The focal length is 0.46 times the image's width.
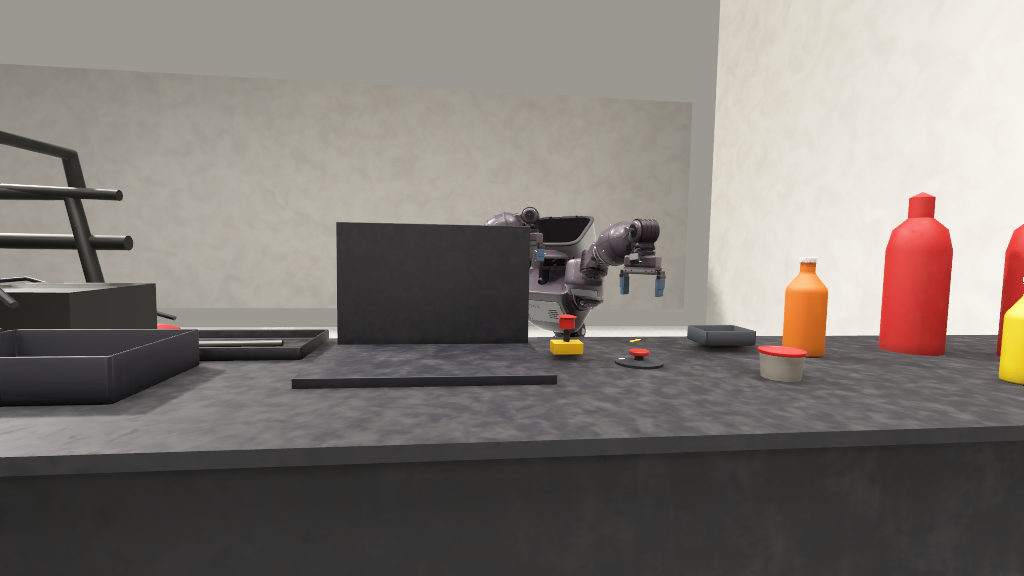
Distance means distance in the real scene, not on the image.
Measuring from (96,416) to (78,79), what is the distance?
12.020 m

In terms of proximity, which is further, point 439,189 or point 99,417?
point 439,189

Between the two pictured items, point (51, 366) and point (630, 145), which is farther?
point (630, 145)

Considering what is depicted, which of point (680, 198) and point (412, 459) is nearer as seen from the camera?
point (412, 459)

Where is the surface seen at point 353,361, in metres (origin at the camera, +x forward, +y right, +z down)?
(1.293, -0.421, 0.195)

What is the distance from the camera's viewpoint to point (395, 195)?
1017.2 centimetres

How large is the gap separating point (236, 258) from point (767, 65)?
10.059 m

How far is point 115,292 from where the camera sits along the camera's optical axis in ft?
8.859

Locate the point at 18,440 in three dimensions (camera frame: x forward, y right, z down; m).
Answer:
(0.799, -0.809, 0.250)

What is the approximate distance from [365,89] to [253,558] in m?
10.492

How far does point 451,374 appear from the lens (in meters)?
1.173

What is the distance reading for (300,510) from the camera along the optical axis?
825mm

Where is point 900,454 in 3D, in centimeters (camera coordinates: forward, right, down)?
(95.7, 76.4, 32.7)

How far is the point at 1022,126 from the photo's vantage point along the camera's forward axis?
3.879 meters

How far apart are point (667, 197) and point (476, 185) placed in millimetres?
4264

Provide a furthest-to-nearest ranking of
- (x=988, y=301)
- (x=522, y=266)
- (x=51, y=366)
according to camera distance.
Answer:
(x=988, y=301), (x=522, y=266), (x=51, y=366)

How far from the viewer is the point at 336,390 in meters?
1.111

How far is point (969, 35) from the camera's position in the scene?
14.052ft

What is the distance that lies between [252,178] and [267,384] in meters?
10.126

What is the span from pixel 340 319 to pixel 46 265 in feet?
38.333

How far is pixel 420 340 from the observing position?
1.545m

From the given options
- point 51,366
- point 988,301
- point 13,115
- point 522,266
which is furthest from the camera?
point 13,115

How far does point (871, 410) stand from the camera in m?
1.029
